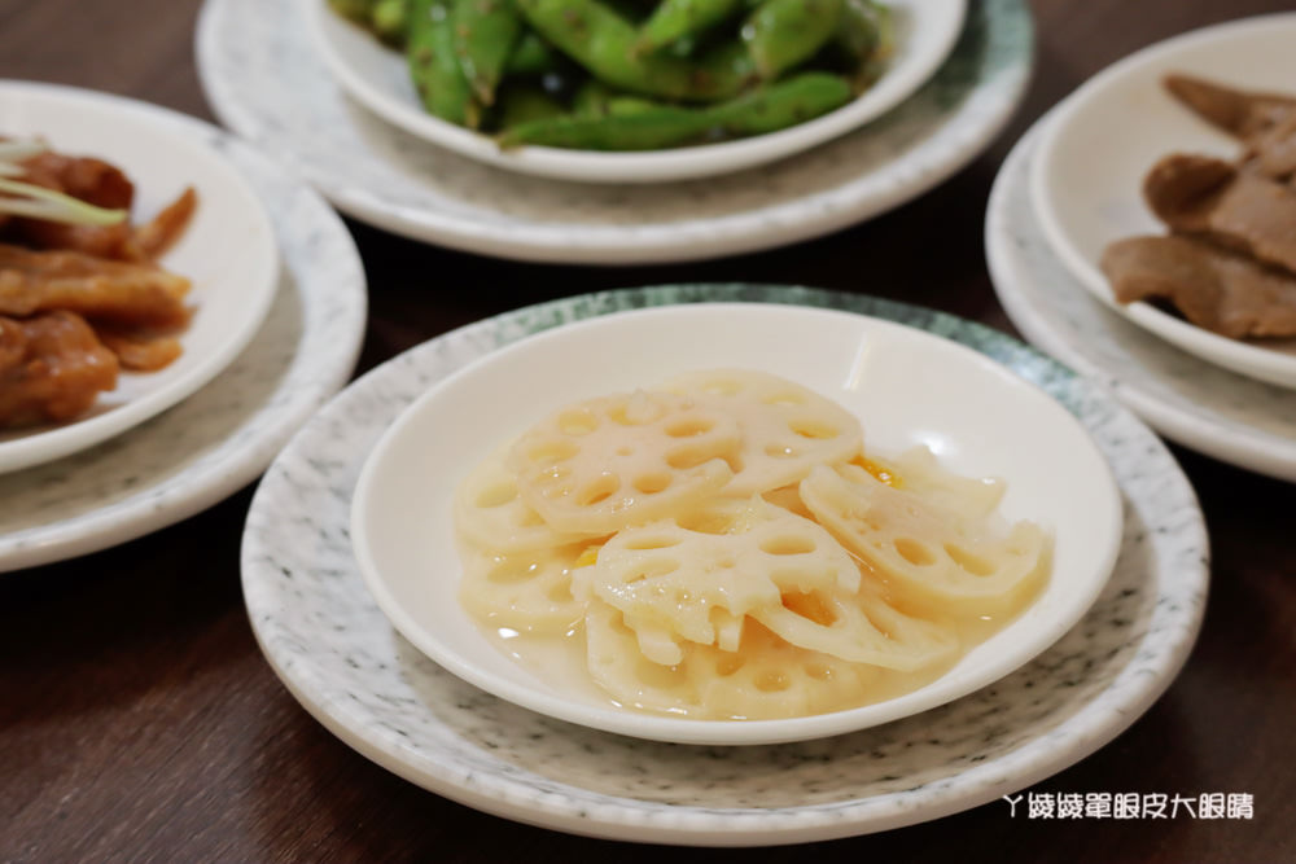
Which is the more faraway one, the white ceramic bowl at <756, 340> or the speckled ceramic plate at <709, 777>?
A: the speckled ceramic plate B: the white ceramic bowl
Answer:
B: the white ceramic bowl
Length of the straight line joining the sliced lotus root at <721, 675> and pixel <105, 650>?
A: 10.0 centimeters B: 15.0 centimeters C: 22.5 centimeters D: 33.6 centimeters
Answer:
A: 10.0 centimeters
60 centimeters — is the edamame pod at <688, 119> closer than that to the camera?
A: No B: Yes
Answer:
B: Yes
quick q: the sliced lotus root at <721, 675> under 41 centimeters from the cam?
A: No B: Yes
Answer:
B: Yes
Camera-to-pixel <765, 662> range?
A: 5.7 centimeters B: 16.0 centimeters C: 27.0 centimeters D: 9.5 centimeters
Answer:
C: 27.0 centimeters
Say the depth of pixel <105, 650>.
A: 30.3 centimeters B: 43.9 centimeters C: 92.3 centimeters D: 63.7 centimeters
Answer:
A: 30.3 centimeters
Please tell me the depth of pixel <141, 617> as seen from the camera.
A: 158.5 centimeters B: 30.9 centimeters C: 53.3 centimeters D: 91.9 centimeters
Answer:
B: 30.9 centimeters
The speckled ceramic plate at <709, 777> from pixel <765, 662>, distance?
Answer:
1.7 centimeters
